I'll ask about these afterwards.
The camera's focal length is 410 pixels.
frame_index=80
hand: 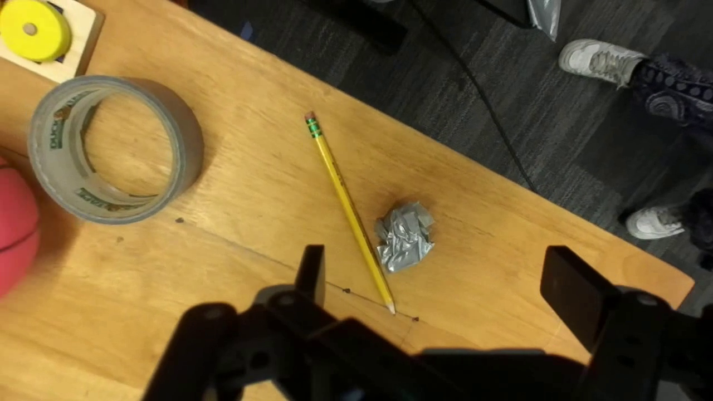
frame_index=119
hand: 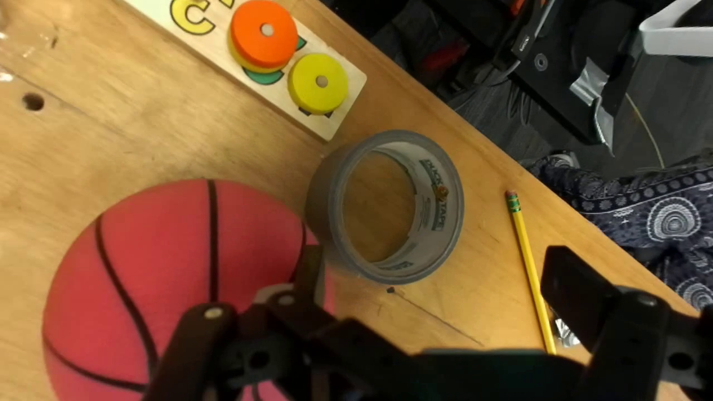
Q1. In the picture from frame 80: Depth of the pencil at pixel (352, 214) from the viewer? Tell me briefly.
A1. Around 323 millimetres.

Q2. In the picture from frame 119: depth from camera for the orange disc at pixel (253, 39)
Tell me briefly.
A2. About 222 millimetres from the camera.

